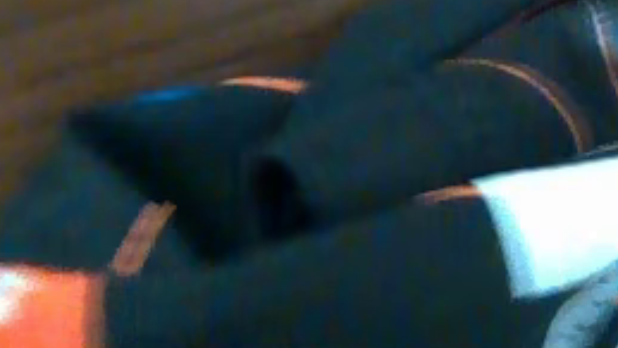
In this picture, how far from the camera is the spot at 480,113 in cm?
8.4 cm
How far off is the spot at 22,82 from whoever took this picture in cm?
8.0 cm
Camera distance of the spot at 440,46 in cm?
8.7 cm
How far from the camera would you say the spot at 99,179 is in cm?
8.1 cm
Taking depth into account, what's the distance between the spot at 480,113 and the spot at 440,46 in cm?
0.9 cm
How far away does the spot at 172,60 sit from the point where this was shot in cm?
8.3 cm
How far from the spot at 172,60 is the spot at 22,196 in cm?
2.1 cm
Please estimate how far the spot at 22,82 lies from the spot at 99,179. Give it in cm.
1.2 cm
